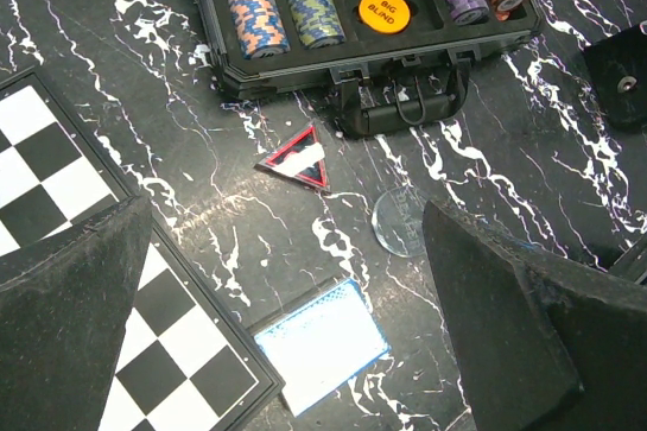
How far from the camera would you say the blue-and-white card at (319, 342) is, in metres?

0.36 metres

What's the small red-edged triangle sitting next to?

It's on the marbled surface near the handle of the open black case.

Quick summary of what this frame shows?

A wrist-camera view of a black marble-patterned surface with game gear on it, seen between two dark gripper fingers.

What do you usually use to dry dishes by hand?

A dish towel

the blue-and-white card at (319, 342) how wide
Give it in metres.

0.08 metres

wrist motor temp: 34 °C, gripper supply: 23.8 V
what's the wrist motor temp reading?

34 °C

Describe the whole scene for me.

A black surface with white veins holds a black-and-white checkered board on the left and an open black case with poker chips at the top. Between them are a red-edged black triangle, a clear round disc and a blue-and-white card-like item. Dark gripper fingers come in from both sides.

